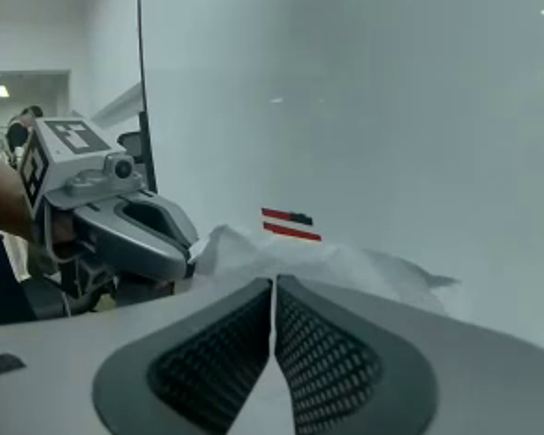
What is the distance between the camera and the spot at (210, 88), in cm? 43.4 centimetres
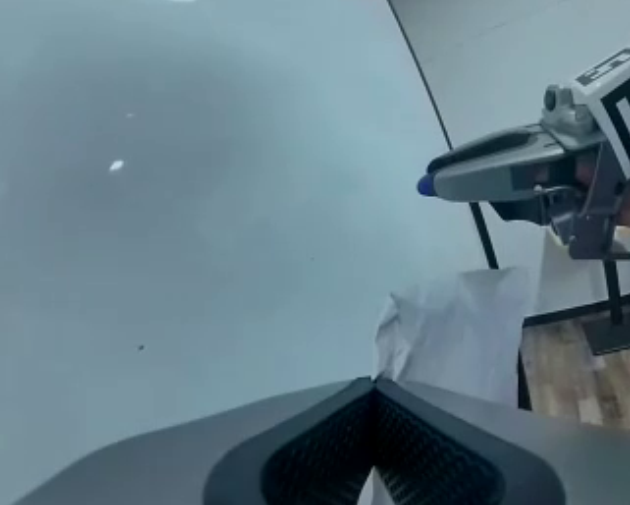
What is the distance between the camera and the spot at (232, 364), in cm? 16.2 centimetres
